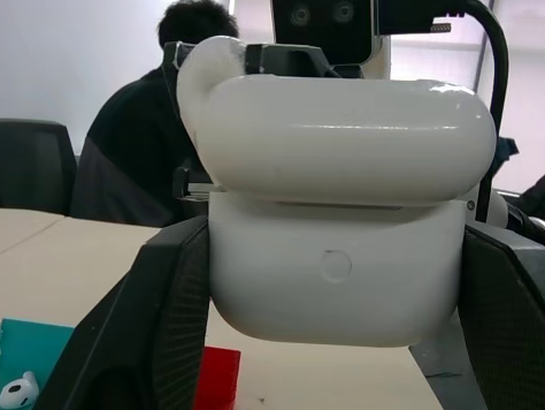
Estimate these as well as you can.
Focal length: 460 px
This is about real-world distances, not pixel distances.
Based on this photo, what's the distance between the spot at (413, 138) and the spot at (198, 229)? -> 0.042 m
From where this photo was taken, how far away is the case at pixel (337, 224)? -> 0.083 m
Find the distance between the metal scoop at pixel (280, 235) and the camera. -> I can't spot any metal scoop.
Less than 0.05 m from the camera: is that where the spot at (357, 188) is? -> no
